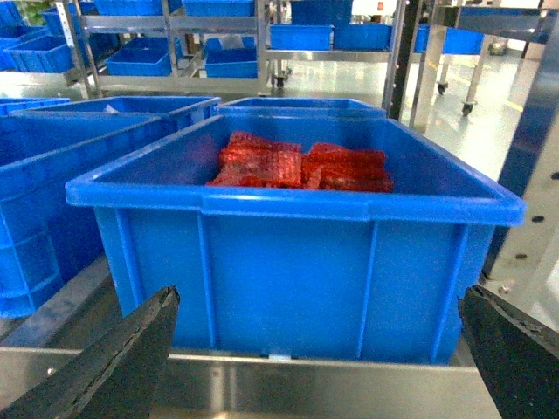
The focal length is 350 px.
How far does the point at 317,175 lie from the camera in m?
0.559

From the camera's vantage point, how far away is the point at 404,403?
0.962 feet

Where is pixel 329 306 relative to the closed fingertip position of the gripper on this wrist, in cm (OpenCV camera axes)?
(2.8, 5.4, 19.8)

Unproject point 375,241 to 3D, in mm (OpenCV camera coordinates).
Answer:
(66, 18, 259)

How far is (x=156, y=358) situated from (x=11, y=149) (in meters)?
0.844

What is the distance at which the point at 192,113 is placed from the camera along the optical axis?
2.830 ft

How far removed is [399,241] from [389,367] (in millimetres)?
105

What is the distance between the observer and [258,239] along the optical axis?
0.270 metres

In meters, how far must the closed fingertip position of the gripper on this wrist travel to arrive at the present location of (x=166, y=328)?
0.042

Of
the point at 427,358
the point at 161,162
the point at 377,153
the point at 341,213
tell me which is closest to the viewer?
the point at 341,213

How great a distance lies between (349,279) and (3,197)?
0.325 m

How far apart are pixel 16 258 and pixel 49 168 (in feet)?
0.324

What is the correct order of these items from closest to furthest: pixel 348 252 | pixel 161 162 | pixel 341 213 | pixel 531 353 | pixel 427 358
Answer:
1. pixel 531 353
2. pixel 341 213
3. pixel 348 252
4. pixel 427 358
5. pixel 161 162

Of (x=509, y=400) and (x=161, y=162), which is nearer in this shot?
(x=509, y=400)

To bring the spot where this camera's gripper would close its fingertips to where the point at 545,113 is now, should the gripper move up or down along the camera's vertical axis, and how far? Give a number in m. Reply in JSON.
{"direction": "up", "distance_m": 0.118}

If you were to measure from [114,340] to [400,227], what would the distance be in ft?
0.722

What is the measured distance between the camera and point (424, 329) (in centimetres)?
30.6

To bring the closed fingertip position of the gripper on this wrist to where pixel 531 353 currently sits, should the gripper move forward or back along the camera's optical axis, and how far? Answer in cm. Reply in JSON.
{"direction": "back", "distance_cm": 2.5}

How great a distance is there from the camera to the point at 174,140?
1.469 feet

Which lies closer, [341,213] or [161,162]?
[341,213]

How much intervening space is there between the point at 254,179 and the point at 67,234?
24.7 cm

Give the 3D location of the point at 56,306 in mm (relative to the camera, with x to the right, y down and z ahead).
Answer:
(-237, 93, 358)

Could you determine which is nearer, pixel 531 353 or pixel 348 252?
pixel 531 353

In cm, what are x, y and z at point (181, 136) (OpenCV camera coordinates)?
(-14.2, -11.0, 47.4)

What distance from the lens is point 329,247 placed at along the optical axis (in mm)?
269

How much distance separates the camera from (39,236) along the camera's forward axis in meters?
0.369

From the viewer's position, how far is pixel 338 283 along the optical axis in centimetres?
28.7
